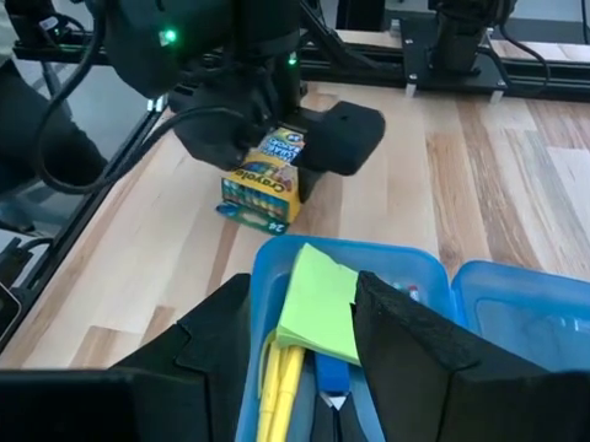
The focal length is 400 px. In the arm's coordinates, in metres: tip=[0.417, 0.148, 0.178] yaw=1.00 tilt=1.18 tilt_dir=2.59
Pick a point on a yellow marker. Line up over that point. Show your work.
Yellow marker: pixel (294, 360)
Spot straight below the gripper: below the image
Gap right in the image ≈ 0.001 m
Gap up in the image ≈ 0.066 m
Image right, in the arm's axes = (cos(yaw), sin(yaw)) = (cos(1.00), sin(1.00)) = (0.540, 0.841)
Image up, in the arm's axes = (-sin(yaw), cos(yaw)) = (-0.841, 0.540)
Move = gap right × image right + gap up × image up = 0.001 × (0.540, 0.841) + 0.066 × (-0.841, 0.540) = (-0.055, 0.036) m
Target = tip + move = (0.417, 0.148) + (-0.055, 0.036) = (0.362, 0.184) m
Distance to move = √((-0.055)² + 0.036²) = 0.066 m
Already lined up (within 0.02 m)? 0.066 ≥ 0.02, so no
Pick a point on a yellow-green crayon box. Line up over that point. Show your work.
Yellow-green crayon box: pixel (262, 204)
Spot straight below the gripper: below the image
Gap right in the image ≈ -0.021 m
Gap up in the image ≈ 0.205 m
Image right, in the arm's axes = (cos(yaw), sin(yaw)) = (cos(1.00), sin(1.00)) = (0.540, 0.841)
Image up, in the arm's axes = (-sin(yaw), cos(yaw)) = (-0.841, 0.540)
Move = gap right × image right + gap up × image up = -0.021 × (0.540, 0.841) + 0.205 × (-0.841, 0.540) = (-0.184, 0.093) m
Target = tip + move = (0.417, 0.148) + (-0.184, 0.093) = (0.233, 0.241) m
Distance to move = √((-0.184)² + 0.093²) = 0.206 m
Already lined up (within 0.02 m)? 0.206 ≥ 0.02, so no
